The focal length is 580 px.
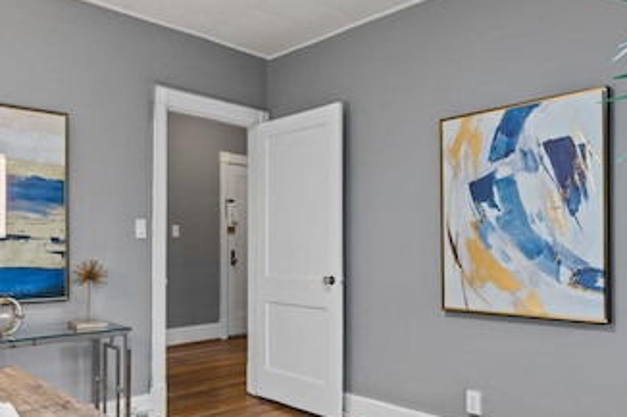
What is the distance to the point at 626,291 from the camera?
262 cm

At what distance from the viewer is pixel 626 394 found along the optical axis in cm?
259

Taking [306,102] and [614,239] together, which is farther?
[306,102]

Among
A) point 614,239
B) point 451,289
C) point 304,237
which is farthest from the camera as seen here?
point 304,237

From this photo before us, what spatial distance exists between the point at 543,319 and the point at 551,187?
619mm

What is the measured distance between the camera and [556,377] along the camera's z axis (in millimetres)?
2785

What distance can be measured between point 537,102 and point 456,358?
1337mm

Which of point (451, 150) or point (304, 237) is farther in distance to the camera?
point (304, 237)

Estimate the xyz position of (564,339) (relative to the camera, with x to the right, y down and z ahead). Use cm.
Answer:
(114, 61, 278)

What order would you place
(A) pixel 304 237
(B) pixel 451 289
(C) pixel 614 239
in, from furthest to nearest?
(A) pixel 304 237, (B) pixel 451 289, (C) pixel 614 239

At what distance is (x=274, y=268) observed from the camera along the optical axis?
3.97 m

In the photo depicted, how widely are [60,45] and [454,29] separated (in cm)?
214

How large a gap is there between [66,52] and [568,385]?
3068 mm

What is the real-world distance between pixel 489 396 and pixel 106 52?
2.83 metres

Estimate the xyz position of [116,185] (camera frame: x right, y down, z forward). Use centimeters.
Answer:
(-117, -13, 331)

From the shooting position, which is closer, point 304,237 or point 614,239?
point 614,239

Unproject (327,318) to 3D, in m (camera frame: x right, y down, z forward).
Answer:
(0.08, 0.69, 3.60)

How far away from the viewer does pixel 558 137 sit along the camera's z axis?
2.82 metres

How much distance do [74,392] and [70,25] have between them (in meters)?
2.06

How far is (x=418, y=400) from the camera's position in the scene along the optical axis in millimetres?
3255

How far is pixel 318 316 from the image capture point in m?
3.66

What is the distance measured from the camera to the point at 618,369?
103 inches

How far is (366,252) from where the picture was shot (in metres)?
3.58
